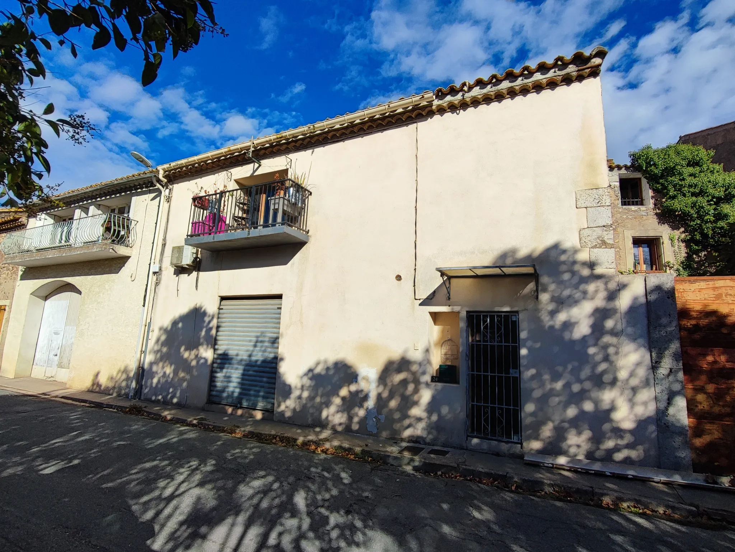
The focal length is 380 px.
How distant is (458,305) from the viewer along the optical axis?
21.2 feet

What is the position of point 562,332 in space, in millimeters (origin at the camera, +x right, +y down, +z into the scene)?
(2961, 862, 5746)

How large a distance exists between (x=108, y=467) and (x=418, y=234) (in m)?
5.87

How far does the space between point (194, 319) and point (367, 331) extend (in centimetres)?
471

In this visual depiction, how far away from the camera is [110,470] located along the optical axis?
196 inches

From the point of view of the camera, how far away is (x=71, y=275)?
39.6ft

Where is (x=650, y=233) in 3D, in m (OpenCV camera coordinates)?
(12.19, -1.84, 16.31)

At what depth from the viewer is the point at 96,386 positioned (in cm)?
1035

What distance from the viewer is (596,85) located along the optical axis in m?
6.22

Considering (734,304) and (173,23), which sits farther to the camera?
(734,304)

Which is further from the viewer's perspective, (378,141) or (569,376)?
(378,141)

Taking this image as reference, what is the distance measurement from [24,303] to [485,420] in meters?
15.3

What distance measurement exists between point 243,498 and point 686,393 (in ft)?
19.1

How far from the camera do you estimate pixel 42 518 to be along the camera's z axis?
3.68 m

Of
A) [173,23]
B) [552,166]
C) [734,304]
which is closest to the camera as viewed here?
[173,23]

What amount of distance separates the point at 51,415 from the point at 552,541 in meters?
9.25

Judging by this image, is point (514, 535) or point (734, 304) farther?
point (734, 304)

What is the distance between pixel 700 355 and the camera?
5.13 m

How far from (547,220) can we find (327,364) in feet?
15.5

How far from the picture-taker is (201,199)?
906 centimetres

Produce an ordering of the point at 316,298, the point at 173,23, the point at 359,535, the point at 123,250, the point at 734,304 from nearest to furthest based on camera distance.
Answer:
1. the point at 173,23
2. the point at 359,535
3. the point at 734,304
4. the point at 316,298
5. the point at 123,250

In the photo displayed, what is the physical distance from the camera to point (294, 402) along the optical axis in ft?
25.0

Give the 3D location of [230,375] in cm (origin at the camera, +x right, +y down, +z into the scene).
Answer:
(-310, 226, 859)
